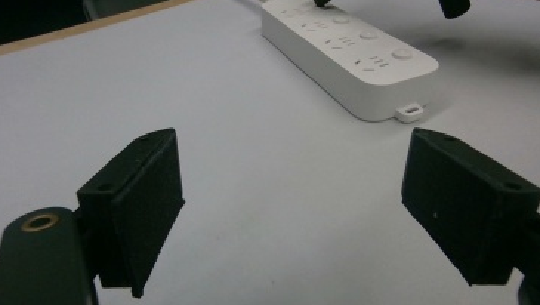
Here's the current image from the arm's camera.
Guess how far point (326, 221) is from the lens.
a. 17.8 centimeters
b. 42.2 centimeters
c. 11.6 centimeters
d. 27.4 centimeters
a
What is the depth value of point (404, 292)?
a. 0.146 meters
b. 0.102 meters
a
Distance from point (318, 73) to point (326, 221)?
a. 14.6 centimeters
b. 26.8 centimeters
a
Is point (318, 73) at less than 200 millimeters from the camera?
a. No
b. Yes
a
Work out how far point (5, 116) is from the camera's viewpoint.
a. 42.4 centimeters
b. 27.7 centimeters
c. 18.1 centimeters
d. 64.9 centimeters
b
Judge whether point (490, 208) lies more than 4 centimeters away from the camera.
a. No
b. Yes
b
